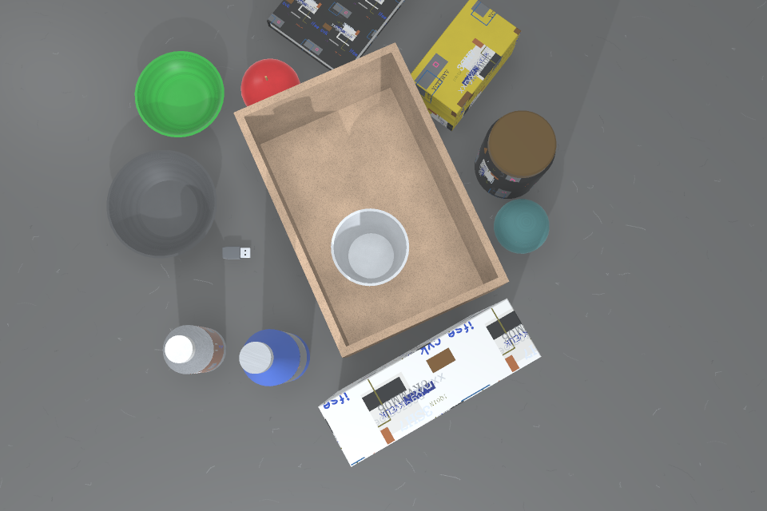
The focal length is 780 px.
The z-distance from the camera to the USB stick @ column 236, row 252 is nine hundred sixty-eight millimetres.
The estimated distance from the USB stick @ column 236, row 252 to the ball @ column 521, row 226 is three hundred fifty millimetres.
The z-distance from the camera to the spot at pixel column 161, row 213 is nine hundred eighty millimetres.
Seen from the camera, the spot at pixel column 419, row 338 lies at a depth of nine hundred sixty-five millimetres.
